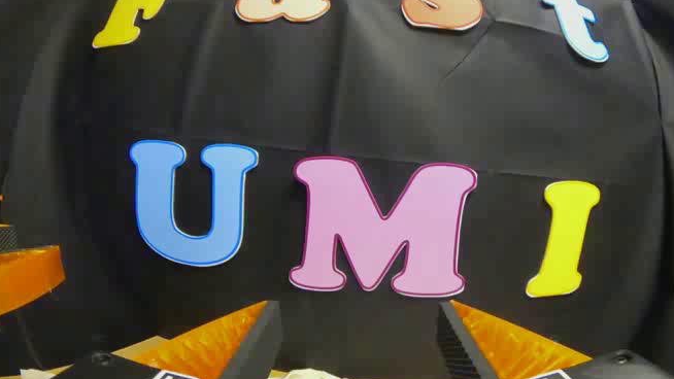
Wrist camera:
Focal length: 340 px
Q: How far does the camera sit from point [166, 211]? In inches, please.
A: 26.8 inches
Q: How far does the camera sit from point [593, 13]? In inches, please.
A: 25.1 inches
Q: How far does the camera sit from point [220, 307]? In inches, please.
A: 27.6 inches
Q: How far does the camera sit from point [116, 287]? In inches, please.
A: 27.0 inches
